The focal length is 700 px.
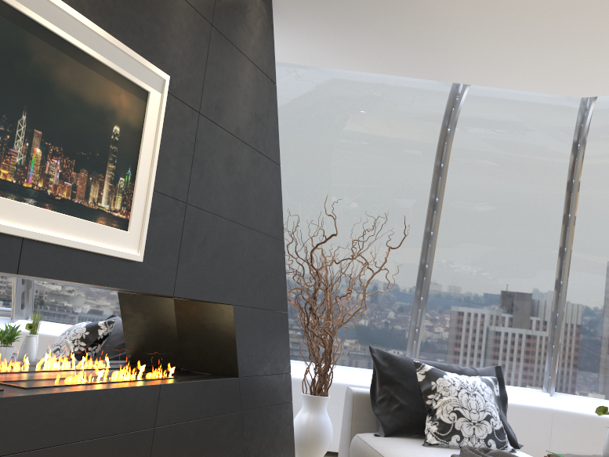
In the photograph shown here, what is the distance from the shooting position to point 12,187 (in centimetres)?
228

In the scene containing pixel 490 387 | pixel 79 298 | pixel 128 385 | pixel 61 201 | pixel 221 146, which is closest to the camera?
pixel 61 201

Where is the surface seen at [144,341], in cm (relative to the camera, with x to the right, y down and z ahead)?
(-84, 59, 369)

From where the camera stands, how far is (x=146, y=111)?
9.59ft

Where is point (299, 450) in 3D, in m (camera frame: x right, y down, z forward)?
(-0.04, 1.64, 5.08)

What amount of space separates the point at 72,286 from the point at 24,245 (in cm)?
82

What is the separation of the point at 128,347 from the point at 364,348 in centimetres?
317

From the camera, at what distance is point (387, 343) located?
249 inches

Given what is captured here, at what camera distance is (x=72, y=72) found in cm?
251

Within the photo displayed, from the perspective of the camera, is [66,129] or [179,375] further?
[179,375]

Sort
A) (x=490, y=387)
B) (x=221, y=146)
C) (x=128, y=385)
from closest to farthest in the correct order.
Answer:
(x=128, y=385) → (x=221, y=146) → (x=490, y=387)

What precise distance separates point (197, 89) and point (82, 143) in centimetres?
85

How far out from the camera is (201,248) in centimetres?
343

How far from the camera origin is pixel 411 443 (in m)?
4.18

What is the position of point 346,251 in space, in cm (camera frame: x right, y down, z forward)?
(38, 20, 621)

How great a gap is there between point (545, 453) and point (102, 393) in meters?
4.26

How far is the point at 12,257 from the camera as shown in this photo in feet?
7.57

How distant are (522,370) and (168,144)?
175 inches

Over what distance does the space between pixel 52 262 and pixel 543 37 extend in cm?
298

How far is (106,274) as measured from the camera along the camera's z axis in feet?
9.05

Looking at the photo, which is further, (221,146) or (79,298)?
(221,146)

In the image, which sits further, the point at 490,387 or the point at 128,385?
the point at 490,387

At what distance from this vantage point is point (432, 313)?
20.5 feet
